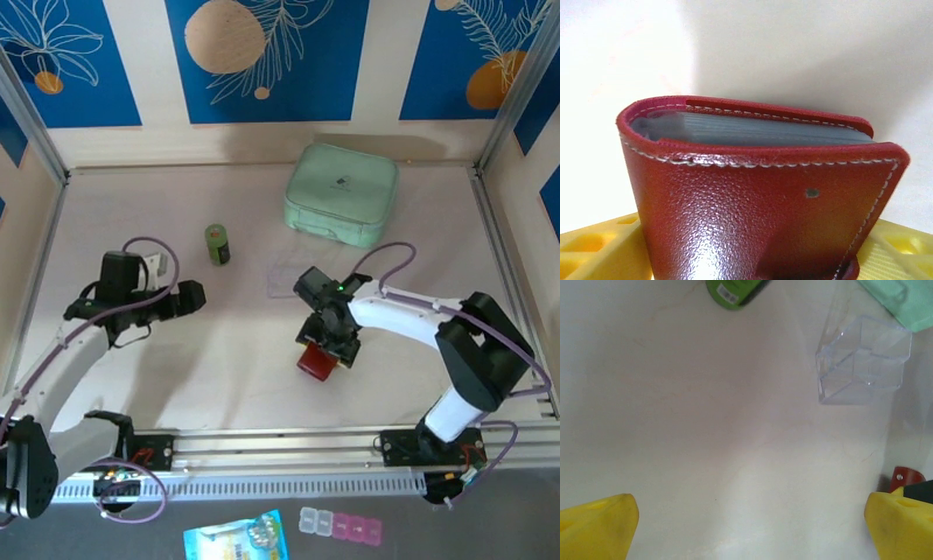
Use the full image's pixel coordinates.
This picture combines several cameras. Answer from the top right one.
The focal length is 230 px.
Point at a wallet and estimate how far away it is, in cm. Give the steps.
Location: (758, 204)
Opposite edges: (632, 188), (895, 188)
Size in pixels = 895 − 632 = 263 px
Actual size ≈ 6.3 cm
Distance from the camera = focal length × actual size / size in pixels = 230 × 6.3 / 263 = 5.5 cm
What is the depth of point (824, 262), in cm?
6.5
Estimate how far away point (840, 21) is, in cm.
6.9
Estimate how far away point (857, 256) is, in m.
0.074
